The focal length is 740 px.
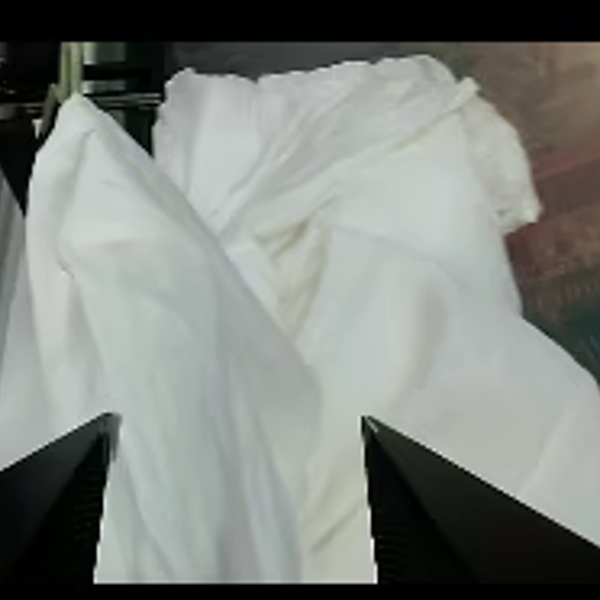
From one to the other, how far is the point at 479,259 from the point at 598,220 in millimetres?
78

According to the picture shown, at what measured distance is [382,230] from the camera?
0.51 m

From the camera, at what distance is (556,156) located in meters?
0.55

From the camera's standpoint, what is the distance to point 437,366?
0.40 meters

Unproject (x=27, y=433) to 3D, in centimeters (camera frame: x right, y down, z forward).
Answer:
(-21.1, 10.4, 55.5)

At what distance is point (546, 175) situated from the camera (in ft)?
1.79

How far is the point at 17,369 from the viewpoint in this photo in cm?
60.9

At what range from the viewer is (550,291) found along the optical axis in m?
0.47

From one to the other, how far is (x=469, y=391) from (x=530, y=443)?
3.9 centimetres

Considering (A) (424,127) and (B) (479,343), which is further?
(A) (424,127)

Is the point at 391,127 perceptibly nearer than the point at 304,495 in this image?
No

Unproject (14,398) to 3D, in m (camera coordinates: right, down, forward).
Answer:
(-0.234, 0.080, 0.587)

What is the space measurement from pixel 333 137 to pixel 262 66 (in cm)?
23.3

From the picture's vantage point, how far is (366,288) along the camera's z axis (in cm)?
41.6

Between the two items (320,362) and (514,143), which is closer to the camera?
(320,362)

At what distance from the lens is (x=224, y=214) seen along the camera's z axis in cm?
57.6

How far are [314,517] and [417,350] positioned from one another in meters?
0.11

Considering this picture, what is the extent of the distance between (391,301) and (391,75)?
0.27 m

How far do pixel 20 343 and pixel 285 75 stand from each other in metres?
0.33

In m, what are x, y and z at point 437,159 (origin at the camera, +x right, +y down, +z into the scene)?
(0.096, -0.098, 0.540)

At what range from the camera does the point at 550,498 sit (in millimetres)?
370
